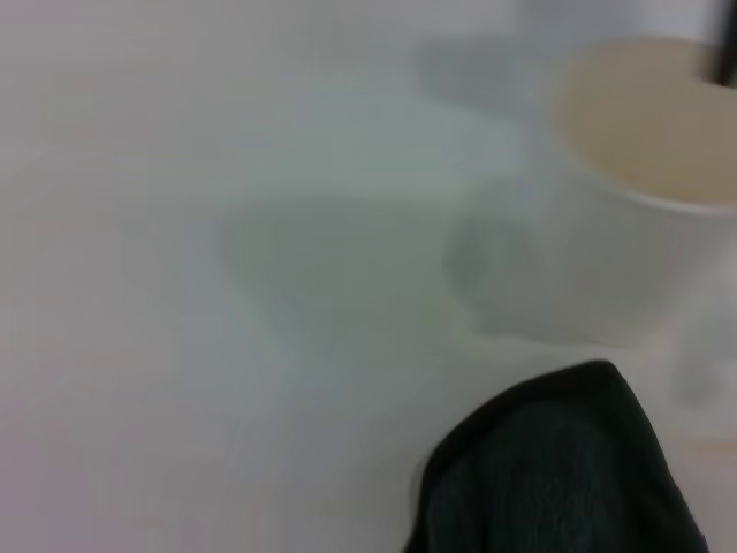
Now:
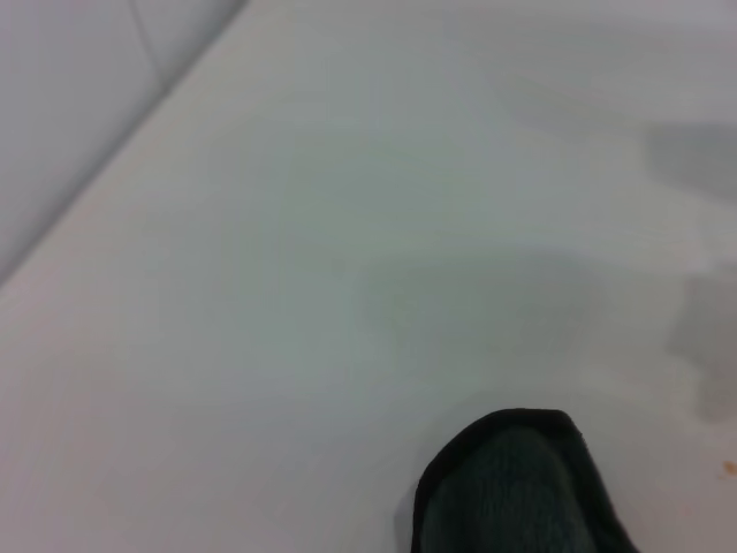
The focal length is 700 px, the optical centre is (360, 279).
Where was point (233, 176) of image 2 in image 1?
out of view
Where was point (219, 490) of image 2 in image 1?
out of view
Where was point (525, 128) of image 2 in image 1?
[318, 68]
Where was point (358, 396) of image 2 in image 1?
[123, 385]
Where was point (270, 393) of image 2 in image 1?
[16, 393]
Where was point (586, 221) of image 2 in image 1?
[379, 167]
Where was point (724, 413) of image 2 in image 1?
[512, 358]
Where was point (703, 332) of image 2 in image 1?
[492, 275]
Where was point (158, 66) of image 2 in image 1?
out of view
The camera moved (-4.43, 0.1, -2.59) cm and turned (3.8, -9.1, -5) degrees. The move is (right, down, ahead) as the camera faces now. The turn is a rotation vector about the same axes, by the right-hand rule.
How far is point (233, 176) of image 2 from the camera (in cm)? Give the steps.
Same point in image 1: out of view, so can't triangulate
Estimated depth ≈ 36.0 cm
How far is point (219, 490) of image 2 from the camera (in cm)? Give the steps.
Same point in image 1: out of view, so can't triangulate
Estimated depth ≈ 25.2 cm
